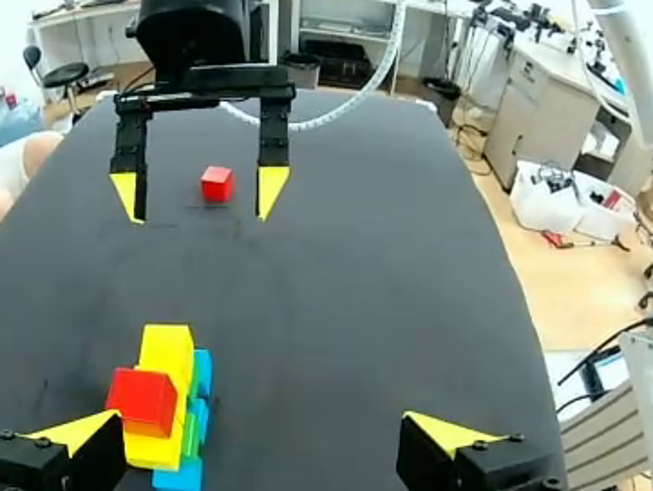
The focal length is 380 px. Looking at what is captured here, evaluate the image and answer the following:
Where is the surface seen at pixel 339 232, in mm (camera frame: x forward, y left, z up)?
(441, -15, 15)

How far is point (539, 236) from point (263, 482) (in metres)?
1.945

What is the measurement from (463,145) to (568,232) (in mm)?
864

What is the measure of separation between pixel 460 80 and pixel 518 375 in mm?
2714

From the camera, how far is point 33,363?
0.886 ft

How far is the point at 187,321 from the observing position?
334 millimetres

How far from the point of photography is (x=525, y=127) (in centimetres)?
175.4

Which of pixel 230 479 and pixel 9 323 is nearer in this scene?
pixel 230 479

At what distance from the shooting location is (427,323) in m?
0.370

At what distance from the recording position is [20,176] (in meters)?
0.859

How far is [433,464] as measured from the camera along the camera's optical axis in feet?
0.279

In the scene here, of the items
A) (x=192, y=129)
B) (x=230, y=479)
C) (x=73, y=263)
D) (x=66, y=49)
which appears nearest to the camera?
(x=230, y=479)

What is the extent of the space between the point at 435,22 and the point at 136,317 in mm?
3036

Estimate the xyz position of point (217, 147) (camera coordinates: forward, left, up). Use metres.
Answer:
(0.540, 0.157, 0.148)

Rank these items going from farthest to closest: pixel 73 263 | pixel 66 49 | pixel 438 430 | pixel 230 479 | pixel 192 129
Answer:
pixel 66 49 > pixel 192 129 > pixel 73 263 > pixel 230 479 > pixel 438 430

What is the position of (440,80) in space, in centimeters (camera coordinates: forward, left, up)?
(242.0, -83.0, 114.8)

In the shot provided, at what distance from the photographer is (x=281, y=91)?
0.249 m

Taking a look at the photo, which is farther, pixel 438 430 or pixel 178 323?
pixel 178 323

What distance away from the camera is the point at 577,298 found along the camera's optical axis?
151.4 centimetres

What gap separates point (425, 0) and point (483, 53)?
21.84 inches

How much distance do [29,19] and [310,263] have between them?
9.642 ft

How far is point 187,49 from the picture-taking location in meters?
0.220

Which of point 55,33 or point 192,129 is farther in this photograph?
point 55,33
